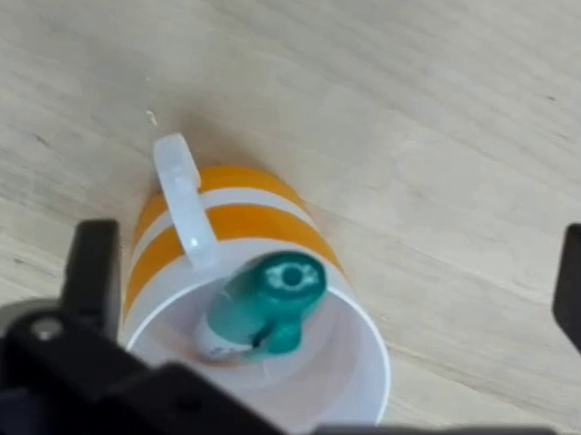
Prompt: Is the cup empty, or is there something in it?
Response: The cup has something in it.

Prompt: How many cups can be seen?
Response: There is one cup.

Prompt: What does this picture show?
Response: A white cup with orange stripes sits on a pale wood-look surface with a teal marker-like object inside it, and dark gripper parts show at the edges.

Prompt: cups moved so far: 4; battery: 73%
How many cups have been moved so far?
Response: 4 cups have been moved so far.

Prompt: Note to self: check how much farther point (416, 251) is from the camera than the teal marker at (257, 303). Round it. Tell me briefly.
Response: From the viewpoint, point (416, 251) is farther than the teal marker at (257, 303) by approximately 10 cm.

